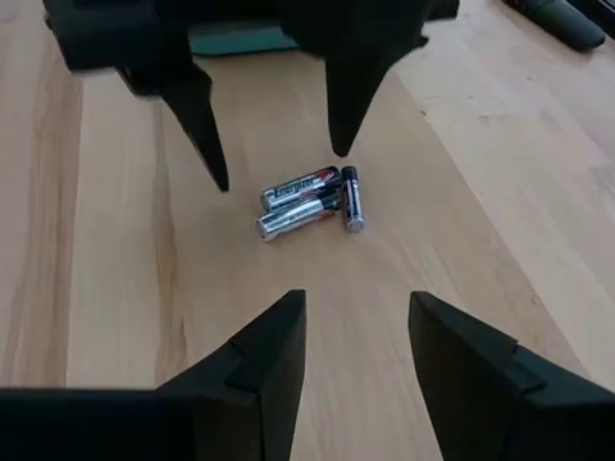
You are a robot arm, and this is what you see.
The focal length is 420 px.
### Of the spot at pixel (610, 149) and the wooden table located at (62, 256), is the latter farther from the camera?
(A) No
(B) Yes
(A)

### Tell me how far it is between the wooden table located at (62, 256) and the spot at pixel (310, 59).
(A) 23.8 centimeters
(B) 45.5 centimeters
(A)

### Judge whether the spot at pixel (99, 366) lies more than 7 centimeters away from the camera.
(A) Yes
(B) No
(A)

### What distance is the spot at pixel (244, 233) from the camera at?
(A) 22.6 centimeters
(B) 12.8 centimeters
(A)

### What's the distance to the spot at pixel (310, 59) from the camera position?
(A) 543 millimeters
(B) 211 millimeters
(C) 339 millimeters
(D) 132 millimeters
(C)

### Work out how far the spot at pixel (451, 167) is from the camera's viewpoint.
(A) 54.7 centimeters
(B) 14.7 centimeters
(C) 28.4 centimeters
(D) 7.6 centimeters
(C)

